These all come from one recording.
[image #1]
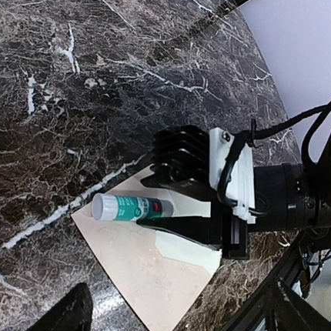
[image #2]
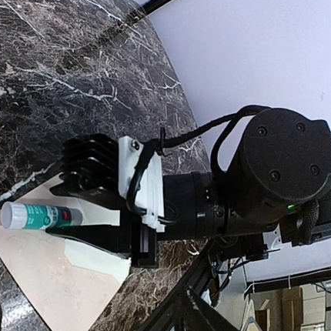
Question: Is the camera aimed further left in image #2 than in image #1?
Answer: No

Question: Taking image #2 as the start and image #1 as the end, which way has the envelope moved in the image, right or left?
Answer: Right

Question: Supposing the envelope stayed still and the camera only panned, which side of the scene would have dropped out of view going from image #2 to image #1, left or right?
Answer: Right

